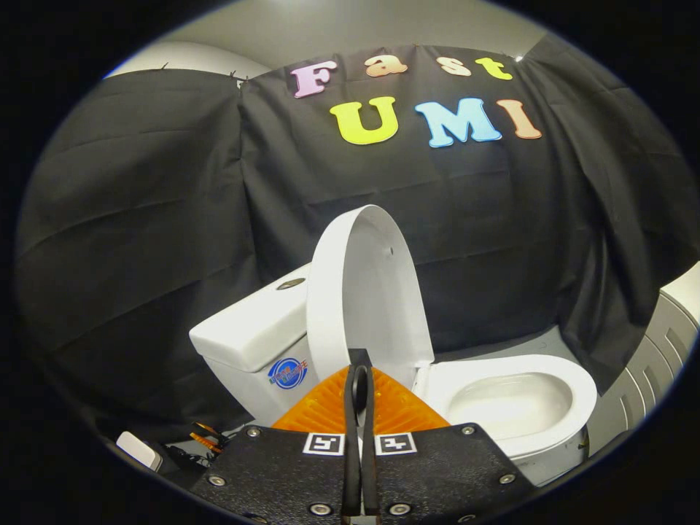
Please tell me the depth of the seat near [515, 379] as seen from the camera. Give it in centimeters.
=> About 33.0 centimeters
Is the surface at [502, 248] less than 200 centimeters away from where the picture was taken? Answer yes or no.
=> Yes
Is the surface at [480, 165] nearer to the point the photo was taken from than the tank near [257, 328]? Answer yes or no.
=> No
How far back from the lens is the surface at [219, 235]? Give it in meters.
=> About 0.886 meters
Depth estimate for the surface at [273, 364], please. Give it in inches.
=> About 8.0 inches
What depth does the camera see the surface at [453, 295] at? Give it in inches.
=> About 40.0 inches
